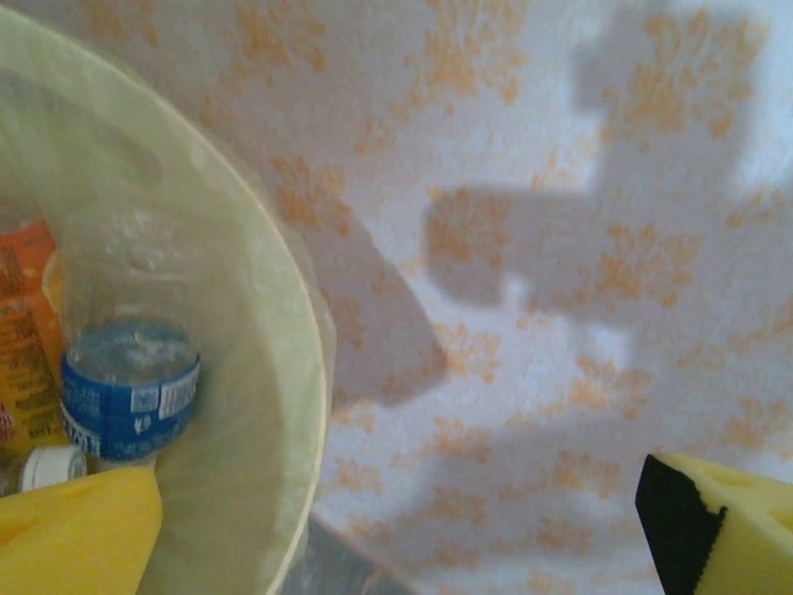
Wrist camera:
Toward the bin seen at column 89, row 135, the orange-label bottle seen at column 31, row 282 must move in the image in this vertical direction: up.
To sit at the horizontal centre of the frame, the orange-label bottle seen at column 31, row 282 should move right.
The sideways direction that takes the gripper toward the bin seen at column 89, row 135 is left.
